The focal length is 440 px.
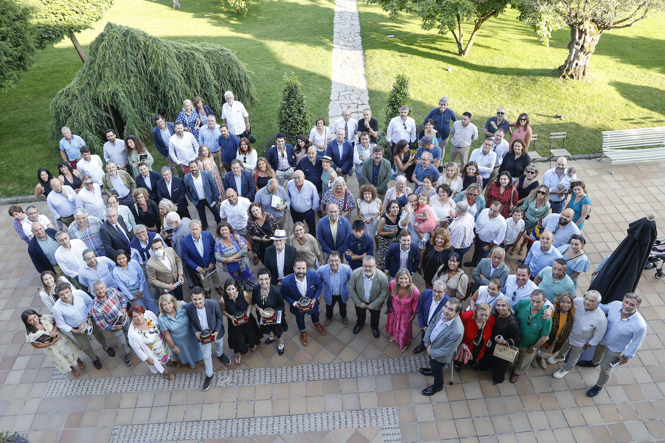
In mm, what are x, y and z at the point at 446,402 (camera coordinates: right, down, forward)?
(1718, 2714, 6531)

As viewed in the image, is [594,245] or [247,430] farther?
[594,245]

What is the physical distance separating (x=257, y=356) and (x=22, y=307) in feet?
16.6

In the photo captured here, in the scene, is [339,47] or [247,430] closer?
[247,430]

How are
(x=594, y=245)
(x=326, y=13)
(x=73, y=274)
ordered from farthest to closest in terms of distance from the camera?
(x=326, y=13) > (x=594, y=245) > (x=73, y=274)

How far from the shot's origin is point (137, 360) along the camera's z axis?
7.45m

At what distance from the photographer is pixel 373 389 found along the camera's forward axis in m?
6.77

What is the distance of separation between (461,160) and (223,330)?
7467 millimetres

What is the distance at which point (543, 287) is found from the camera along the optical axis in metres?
6.59

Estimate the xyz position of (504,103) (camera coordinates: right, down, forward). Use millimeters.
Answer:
(5950, -4093, 15047)

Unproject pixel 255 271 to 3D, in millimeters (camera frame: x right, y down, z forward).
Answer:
(-1579, 1021, 8953)

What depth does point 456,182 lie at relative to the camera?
8.53m

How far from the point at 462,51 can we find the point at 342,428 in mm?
17206

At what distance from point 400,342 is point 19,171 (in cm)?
1262

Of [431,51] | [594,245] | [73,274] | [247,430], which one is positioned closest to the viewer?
[247,430]

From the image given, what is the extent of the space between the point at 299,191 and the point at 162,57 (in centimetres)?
673

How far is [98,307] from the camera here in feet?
22.0

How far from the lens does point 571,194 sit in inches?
325

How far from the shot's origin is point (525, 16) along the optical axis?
1473cm

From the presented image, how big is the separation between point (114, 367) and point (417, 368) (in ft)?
16.6

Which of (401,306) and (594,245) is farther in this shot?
(594,245)

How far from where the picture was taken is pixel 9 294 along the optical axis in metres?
8.89

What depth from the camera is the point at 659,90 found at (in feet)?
51.0
